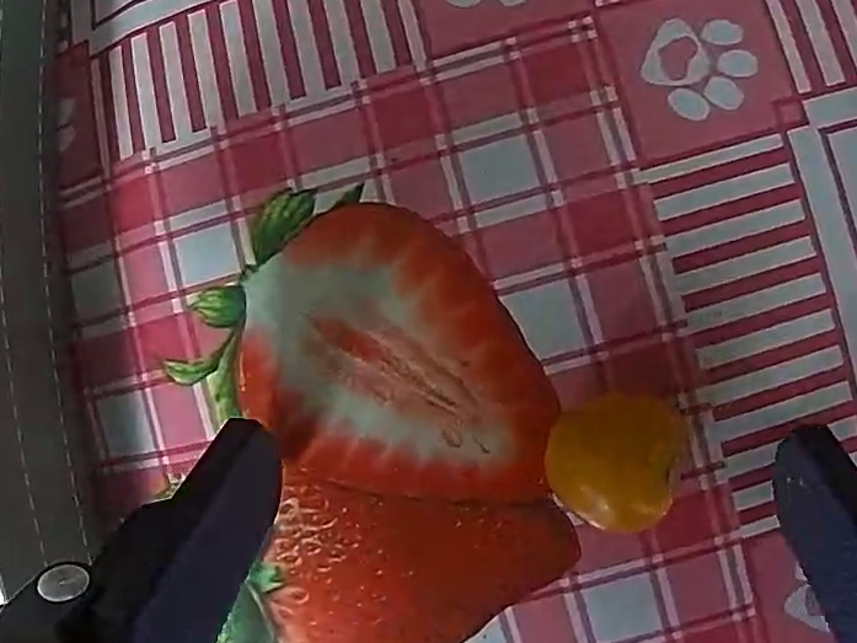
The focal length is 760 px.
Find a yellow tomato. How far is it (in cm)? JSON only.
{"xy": [615, 464], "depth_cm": 10.5}
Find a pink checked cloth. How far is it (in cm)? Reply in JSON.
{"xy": [515, 74], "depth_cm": 12.6}
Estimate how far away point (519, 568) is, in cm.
11.9
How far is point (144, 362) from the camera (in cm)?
12.6
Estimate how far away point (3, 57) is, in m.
0.11
